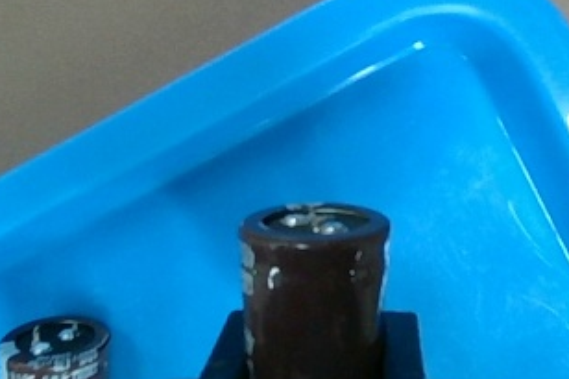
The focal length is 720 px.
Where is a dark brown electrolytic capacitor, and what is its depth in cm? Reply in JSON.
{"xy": [316, 294], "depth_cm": 12.7}
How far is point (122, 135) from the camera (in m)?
0.177
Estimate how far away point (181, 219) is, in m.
0.212
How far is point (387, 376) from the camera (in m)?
0.134
